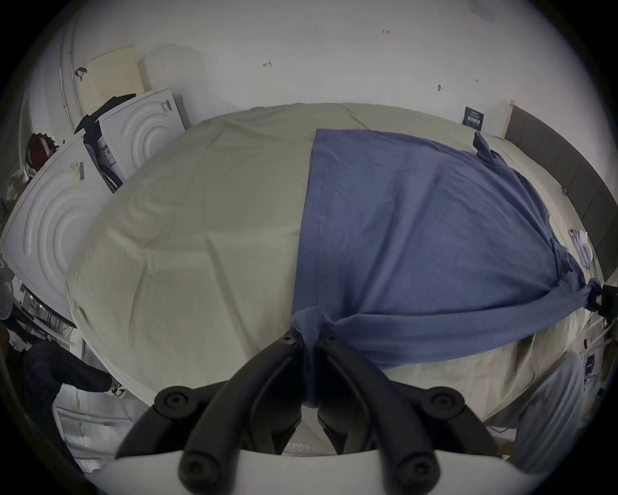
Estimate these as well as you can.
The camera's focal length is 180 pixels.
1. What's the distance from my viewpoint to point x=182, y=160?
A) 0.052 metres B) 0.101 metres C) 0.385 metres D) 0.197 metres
C) 0.385 metres
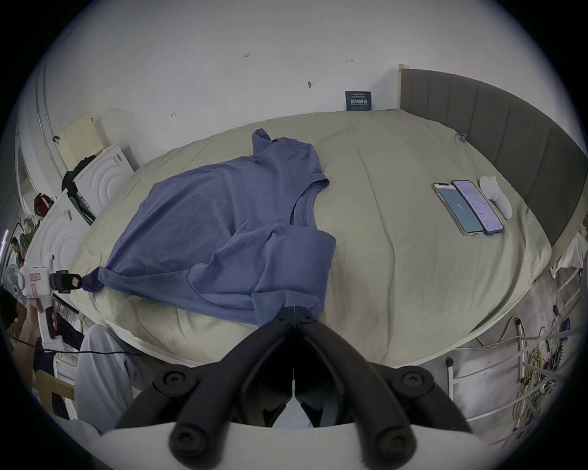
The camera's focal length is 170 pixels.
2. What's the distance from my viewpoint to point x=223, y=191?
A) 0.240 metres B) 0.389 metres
B) 0.389 metres
